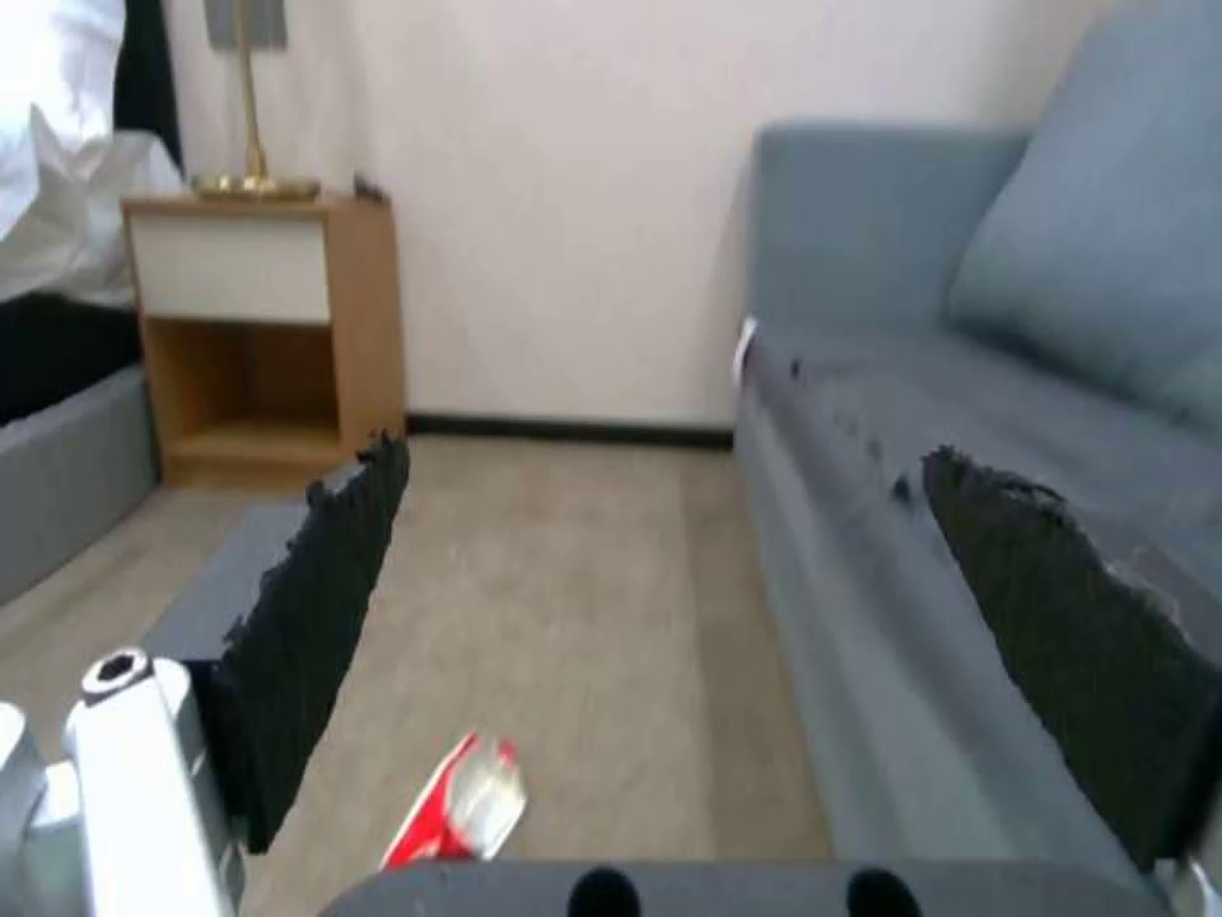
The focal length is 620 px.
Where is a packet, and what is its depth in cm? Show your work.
Position in the image: (462, 801)
Endpoints: (423, 791), (505, 842)
Span in pixels = sqrt((505 - 423)^2 + (842 - 791)^2) = 97 px
Real span ≈ 10.0 cm
Distance from the camera = focal length * real span / span in pixels = 620 * 10.0 / 97 = 63.9 cm
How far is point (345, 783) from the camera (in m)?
0.687
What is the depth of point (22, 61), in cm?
110.8
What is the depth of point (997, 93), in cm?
130.2
